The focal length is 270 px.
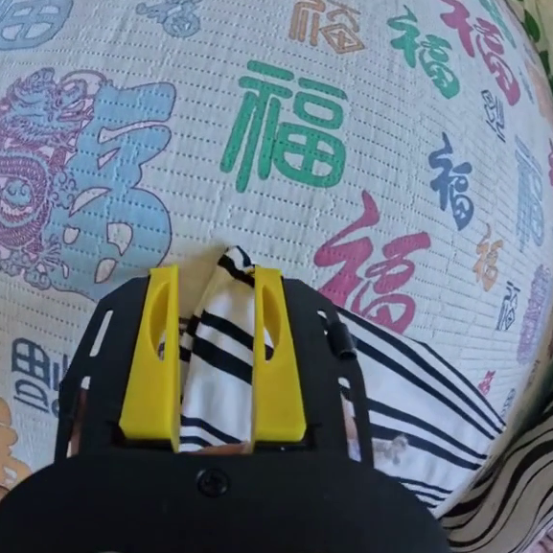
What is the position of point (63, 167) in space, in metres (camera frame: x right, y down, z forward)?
(-0.154, -0.084, 0.148)

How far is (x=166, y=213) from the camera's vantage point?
6.95 inches

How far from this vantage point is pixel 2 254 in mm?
137

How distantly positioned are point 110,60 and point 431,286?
35.0 cm

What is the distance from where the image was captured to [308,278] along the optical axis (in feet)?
0.688

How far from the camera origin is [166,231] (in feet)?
0.585

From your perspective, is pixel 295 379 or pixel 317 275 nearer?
pixel 295 379

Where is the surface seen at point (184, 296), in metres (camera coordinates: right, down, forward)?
(-0.065, 0.014, 0.184)

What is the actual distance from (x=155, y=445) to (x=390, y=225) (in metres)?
0.235

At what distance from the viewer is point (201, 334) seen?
0.597 ft

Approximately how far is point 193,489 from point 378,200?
0.767ft

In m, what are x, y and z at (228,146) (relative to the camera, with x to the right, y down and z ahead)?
(-0.032, -0.097, 0.183)

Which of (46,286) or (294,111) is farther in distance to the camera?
(294,111)

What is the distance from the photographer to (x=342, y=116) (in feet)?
0.673

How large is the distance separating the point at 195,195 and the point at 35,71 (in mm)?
182

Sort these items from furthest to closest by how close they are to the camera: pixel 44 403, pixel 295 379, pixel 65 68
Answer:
pixel 44 403 > pixel 65 68 > pixel 295 379

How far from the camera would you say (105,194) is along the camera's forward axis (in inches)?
6.32

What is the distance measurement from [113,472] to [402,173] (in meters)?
0.273

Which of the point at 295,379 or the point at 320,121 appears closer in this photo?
the point at 295,379

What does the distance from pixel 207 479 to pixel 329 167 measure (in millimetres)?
214

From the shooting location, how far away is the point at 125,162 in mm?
162

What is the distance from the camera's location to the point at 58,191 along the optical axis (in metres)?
0.149

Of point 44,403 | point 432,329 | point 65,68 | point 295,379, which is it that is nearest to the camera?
point 295,379
